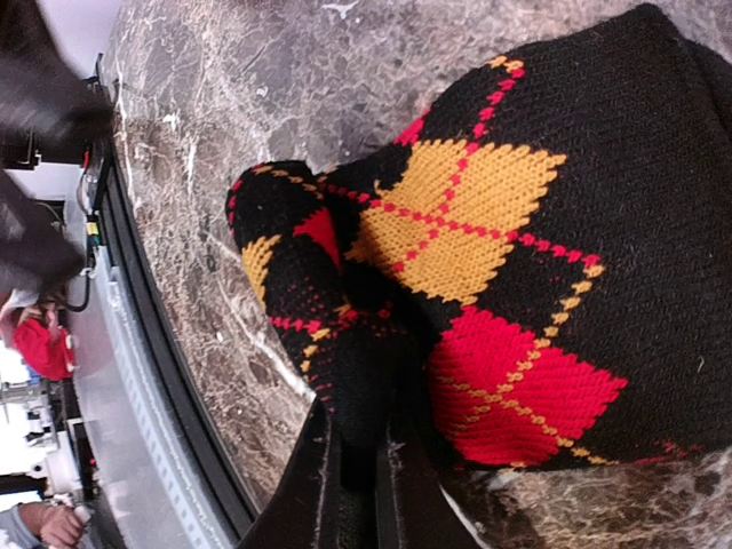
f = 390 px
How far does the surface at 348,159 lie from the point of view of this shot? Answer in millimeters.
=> The camera is 110 mm from the surface at 348,159.
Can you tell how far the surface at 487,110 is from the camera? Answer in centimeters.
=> It's 6.5 cm away.
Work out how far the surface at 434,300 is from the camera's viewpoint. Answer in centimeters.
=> The camera is 7.9 cm from the surface at 434,300.
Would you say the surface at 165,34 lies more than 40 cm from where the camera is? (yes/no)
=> no
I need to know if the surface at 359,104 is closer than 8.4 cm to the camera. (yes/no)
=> no
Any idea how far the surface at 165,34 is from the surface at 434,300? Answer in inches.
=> Roughly 11.0 in.
